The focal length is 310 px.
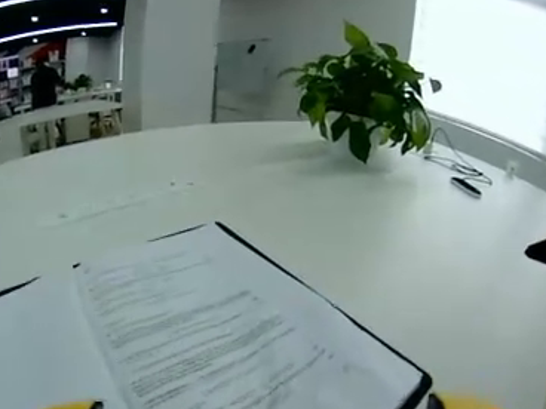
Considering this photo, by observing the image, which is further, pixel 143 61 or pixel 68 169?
pixel 143 61

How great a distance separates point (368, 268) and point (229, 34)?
382.6 cm

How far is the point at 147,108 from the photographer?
2.487 meters

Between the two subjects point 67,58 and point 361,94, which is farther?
point 67,58

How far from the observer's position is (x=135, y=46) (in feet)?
7.675

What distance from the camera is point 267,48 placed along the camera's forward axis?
9.574 feet

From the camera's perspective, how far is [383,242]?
1.341 feet

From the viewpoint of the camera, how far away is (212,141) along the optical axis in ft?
2.879

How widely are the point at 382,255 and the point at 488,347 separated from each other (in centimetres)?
17.7

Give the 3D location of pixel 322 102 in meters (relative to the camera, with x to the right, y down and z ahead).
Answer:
(0.120, -0.251, 0.731)

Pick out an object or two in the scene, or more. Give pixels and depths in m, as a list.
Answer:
- printed page (218,347): 0.207 m

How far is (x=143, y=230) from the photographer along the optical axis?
0.372 m

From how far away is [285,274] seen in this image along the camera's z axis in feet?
0.985

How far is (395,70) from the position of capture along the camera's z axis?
0.700 meters

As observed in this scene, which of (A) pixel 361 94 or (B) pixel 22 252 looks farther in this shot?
(A) pixel 361 94

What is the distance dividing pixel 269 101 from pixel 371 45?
2.486 m

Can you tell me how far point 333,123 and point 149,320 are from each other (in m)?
0.636

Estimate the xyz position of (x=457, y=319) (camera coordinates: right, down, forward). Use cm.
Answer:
(19.6, 11.2, 27.0)
